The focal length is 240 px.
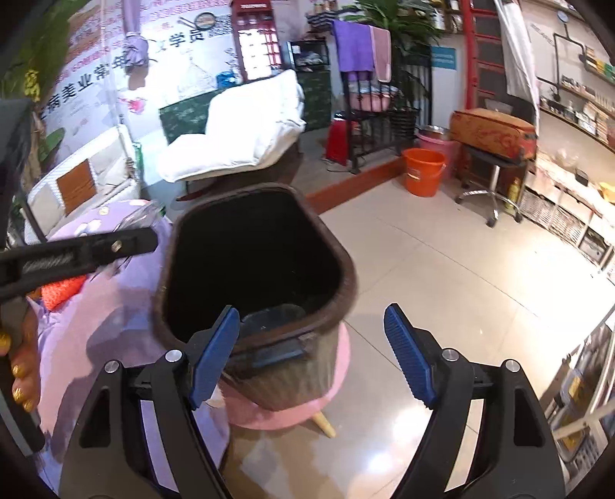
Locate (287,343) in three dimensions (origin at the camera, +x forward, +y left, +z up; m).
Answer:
(0.176, 0.019, -0.075)

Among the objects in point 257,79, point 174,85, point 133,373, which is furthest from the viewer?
point 257,79

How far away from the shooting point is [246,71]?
204.7 centimetres

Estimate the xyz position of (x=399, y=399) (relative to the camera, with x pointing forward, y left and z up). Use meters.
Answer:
(0.590, -0.270, -0.470)

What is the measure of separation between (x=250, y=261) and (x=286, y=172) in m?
1.14

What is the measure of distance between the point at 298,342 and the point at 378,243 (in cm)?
102.2

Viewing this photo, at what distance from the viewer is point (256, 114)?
1.52 metres

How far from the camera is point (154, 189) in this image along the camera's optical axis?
6.188 feet

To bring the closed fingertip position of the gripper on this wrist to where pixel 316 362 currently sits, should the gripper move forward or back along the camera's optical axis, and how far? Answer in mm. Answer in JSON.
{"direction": "forward", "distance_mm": 126}

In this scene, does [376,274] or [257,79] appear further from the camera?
[257,79]

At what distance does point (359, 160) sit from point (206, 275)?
1.44 m

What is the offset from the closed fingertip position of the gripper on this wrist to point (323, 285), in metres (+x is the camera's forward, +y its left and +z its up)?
(0.215, -0.015, -0.018)

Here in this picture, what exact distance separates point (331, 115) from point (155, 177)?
2190 mm

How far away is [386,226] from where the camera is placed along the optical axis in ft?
4.05

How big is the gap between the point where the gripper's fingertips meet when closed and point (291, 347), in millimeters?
65

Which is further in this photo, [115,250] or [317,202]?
[317,202]

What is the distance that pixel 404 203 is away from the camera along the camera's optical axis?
138.8 centimetres

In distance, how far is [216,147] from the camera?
1.15 meters

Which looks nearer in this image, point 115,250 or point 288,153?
point 115,250

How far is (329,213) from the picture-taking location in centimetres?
139.5

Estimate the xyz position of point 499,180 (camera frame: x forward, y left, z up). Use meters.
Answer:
(1.226, -1.313, 0.479)

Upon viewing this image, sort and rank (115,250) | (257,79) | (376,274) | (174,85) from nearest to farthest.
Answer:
1. (115,250)
2. (376,274)
3. (174,85)
4. (257,79)

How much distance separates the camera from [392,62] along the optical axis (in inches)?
46.14

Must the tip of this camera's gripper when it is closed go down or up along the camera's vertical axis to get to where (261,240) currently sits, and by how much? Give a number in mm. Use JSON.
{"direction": "up", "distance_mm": 52}

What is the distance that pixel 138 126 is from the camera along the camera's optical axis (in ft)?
5.69

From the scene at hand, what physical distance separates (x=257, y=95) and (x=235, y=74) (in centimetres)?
92.1

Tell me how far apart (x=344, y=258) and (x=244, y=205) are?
0.24 m
